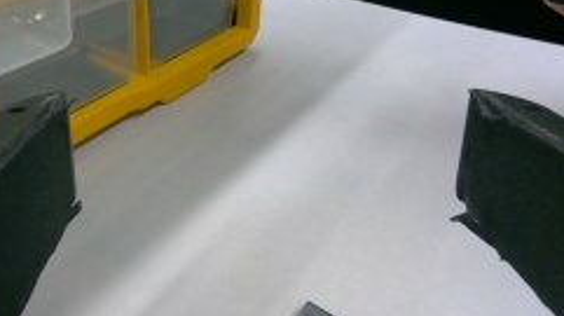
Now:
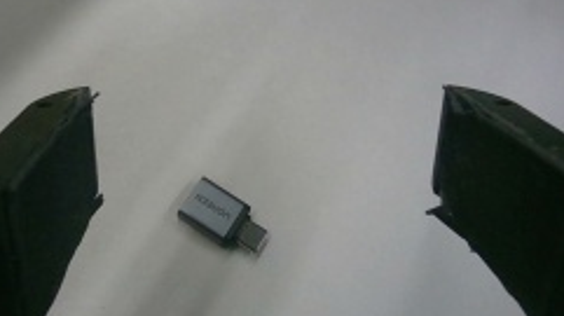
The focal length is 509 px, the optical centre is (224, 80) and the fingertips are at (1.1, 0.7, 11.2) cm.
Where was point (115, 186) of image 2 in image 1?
[247, 309]
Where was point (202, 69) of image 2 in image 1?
[300, 235]
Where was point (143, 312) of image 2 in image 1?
out of view
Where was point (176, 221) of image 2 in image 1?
out of view
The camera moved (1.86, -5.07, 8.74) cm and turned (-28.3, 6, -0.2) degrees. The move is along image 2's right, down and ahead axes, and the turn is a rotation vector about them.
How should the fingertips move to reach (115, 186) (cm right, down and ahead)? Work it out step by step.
Same point in image 1: (247, 309)
Lens distortion: small
Corrected for the turn = (247, 309) rotated by (28.3, -6, 0.2) degrees = (193, 44)
Disparity in y = 44 - 186 = -142 px
Pixels from centre = 44 - 80 = -36 px
Depth = (focal length × move down - pixels from centre × move ahead) / disparity = (509 × (-5.07) - (-36) × 8.74) / (-142) = (-2580.63 - (-314.64)) / (-142) = -2265.99 / (-142) = 16.0 cm
Right of the camera = (x - centre x) × depth / focal length = (115 - 224) × 16.0 / 509 = -3.4 cm
Down from the camera = (y - centre y) × depth / focal length = (186 - 80) × 16.0 / 509 = 3.3 cm
Offset = (right, down, depth) - fingertips = (-3.4, 3.3, 16.0) - (1.1, 0.7, 11.2) = (-4.5, 2.6, 4.8) cm
Between the fingers? no
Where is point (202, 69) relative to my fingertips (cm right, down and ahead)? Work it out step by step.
Same point in image 1: (300, 235)
Lens distortion: small
Corrected for the turn = (300, 235) rotated by (28.3, -6, 0.2) degrees = (244, -23)
Disparity in y = -23 - 69 = -92 px
Pixels from centre = -23 - 80 = -103 px
Depth = (focal length × move down - pixels from centre × move ahead) / disparity = (509 × (-5.07) - (-103) × 8.74) / (-92) = (-2580.63 - (-900.22)) / (-92) = -1680.41 / (-92) = 18.3 cm
Right of the camera = (x - centre x) × depth / focal length = (202 - 224) × 18.3 / 509 = -0.8 cm
Down from the camera = (y - centre y) × depth / focal length = (69 - 80) × 18.3 / 509 = -0.4 cm
Offset = (right, down, depth) - fingertips = (-0.8, -0.4, 18.3) - (1.1, 0.7, 11.2) = (-1.9, -1.1, 7.1) cm
Between the fingers? no
